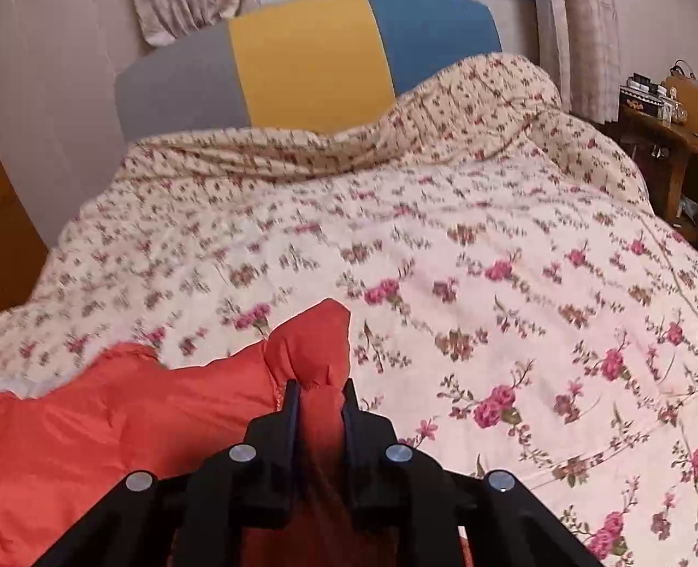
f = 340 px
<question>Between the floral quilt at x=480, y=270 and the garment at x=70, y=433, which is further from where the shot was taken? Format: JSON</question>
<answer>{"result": "floral quilt"}</answer>
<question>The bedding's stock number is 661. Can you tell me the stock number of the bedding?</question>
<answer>The bedding's stock number is 661.</answer>
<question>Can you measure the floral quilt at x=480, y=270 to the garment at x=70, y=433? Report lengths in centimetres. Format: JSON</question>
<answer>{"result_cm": 28.9}</answer>
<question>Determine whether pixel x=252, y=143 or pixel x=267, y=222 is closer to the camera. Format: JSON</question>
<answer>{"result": "pixel x=267, y=222"}</answer>
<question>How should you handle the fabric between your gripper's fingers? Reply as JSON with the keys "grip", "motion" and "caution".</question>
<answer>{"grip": "pinch a fold firmly but gently", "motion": "lift slowly and smoothly", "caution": "avoid snagging or tearing the thin fabric"}</answer>
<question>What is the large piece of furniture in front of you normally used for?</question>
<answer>It is normally used for sleeping or resting.</answer>
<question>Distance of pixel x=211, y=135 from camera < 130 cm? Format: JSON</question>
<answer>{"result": true}</answer>
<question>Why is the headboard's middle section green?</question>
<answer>The headboard's middle section is actually yellow, not green.</answer>
